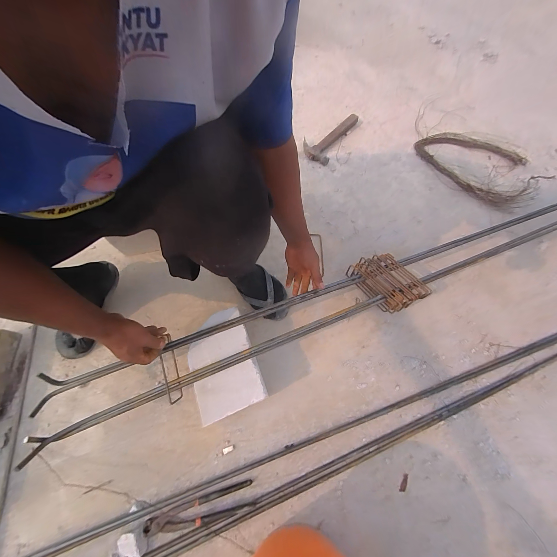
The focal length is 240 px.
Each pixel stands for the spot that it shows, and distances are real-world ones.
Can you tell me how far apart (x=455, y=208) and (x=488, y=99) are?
80.9cm

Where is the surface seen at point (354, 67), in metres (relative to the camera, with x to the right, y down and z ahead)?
(0.395, -1.090, 1.233)

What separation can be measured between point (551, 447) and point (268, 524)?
77.9cm

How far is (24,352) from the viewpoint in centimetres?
62.7

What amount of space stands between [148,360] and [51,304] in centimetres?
21.8

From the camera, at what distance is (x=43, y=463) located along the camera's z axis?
0.54 metres

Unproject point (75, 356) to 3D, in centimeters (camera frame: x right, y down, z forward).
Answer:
(-53.0, 20.2, 62.1)

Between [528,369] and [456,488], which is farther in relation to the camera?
[528,369]

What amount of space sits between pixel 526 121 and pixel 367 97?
2.342ft

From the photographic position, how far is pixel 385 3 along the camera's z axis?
59.95 inches

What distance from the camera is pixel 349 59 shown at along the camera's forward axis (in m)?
1.24

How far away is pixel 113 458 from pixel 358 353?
2.163 ft

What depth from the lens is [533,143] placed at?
3.168 ft

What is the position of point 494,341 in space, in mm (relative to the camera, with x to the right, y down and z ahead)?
(648, 188, 714)

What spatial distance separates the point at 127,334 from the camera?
431 millimetres

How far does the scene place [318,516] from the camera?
0.54 m

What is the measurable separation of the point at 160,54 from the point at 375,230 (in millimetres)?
779

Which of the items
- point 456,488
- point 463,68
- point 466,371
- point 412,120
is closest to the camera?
point 456,488

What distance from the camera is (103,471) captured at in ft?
1.81

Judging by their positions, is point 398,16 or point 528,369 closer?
point 528,369

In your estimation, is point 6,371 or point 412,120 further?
point 412,120

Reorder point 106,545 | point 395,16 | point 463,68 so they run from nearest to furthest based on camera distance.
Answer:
point 106,545
point 463,68
point 395,16

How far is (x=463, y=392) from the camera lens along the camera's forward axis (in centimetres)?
63.5
